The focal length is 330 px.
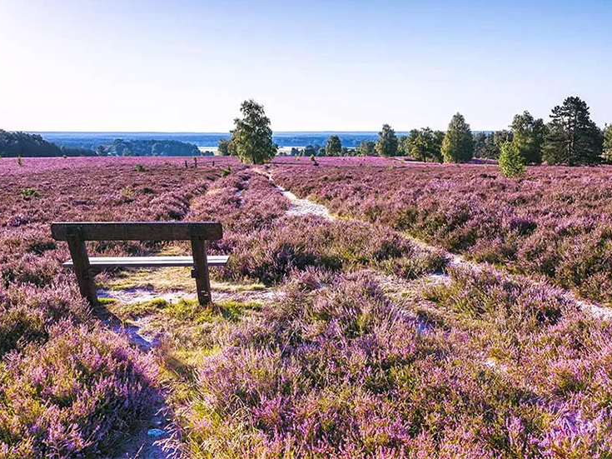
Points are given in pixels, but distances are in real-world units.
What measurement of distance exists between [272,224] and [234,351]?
6686 millimetres

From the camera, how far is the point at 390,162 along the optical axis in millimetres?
54473

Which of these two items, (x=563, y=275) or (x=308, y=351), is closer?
(x=308, y=351)

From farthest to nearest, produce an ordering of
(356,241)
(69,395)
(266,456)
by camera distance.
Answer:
(356,241)
(69,395)
(266,456)

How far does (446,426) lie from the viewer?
2475mm

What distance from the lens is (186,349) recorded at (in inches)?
156

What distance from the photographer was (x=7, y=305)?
436cm

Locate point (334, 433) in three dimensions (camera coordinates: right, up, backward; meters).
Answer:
(0.21, -1.53, -2.50)

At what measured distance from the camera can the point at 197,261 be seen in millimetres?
4912

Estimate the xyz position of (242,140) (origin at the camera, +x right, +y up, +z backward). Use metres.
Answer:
(-11.07, 15.57, -57.87)

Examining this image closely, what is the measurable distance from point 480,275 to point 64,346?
570 centimetres

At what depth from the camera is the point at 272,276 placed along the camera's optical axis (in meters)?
6.35

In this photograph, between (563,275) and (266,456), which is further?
(563,275)

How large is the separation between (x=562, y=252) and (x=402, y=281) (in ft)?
9.03

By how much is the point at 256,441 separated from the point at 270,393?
17.7 inches

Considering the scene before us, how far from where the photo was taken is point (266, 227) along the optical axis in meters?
9.77

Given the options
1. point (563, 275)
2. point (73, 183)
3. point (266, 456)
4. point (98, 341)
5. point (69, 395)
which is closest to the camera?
point (266, 456)

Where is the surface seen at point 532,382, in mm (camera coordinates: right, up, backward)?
(2073, -1403, -3102)

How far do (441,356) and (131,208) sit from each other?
13.2 meters

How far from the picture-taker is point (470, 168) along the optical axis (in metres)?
34.8

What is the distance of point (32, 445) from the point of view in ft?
7.55

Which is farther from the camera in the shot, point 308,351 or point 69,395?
point 308,351

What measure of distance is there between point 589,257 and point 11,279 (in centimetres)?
998
